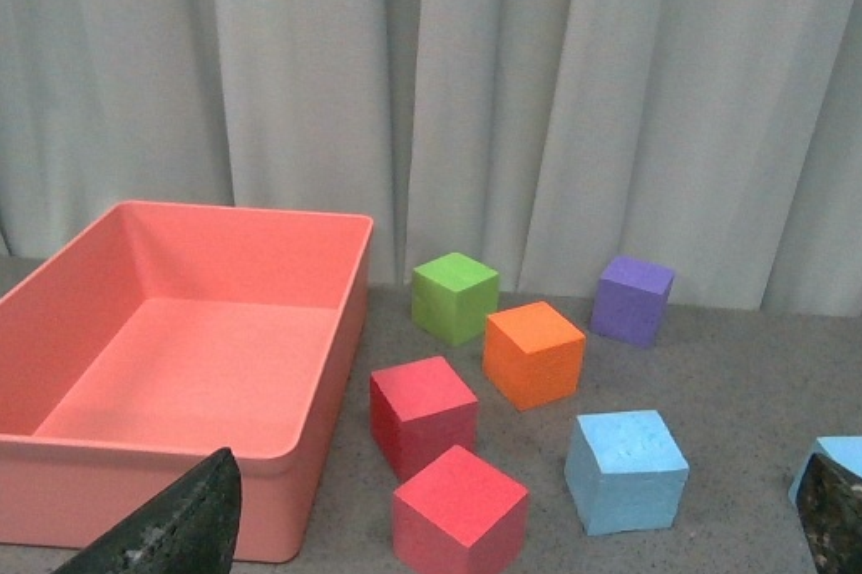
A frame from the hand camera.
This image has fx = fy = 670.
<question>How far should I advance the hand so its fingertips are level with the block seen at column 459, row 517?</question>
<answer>~206 millimeters</answer>
